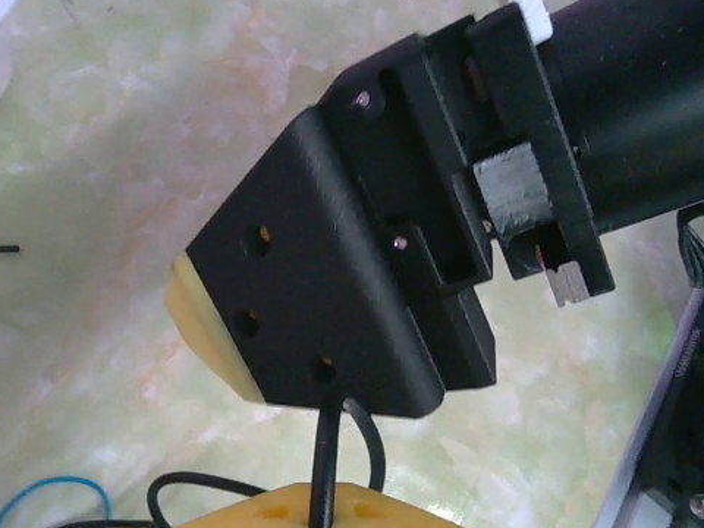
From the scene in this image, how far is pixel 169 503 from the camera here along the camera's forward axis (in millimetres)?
232

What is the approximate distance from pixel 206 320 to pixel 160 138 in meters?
0.222

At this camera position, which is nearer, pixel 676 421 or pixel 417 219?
pixel 417 219

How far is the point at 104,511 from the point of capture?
0.729ft

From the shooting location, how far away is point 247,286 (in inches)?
4.29

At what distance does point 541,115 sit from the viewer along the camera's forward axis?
0.108m

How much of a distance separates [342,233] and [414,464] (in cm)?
21.0

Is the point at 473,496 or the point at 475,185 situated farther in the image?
the point at 473,496

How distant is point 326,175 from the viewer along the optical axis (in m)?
0.099

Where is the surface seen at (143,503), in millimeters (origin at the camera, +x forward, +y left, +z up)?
(229, 87, -100)

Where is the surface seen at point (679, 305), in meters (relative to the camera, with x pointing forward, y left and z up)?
(0.396, -0.219, -0.028)

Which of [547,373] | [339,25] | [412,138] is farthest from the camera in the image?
[339,25]

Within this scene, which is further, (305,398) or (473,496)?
(473,496)

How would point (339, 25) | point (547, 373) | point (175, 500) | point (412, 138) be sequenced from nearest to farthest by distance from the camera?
point (412, 138) → point (175, 500) → point (547, 373) → point (339, 25)

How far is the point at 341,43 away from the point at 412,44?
0.316 m

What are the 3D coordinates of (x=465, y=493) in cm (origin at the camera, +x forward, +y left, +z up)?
(28.3, -5.6, -11.4)

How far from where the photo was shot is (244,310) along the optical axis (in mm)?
111

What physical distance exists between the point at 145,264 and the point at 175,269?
175mm

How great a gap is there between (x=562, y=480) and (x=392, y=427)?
3.96 inches

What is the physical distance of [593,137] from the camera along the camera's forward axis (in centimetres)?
12.8

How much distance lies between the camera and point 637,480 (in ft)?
1.066

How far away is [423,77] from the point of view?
95 mm

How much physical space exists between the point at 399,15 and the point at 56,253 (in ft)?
0.959
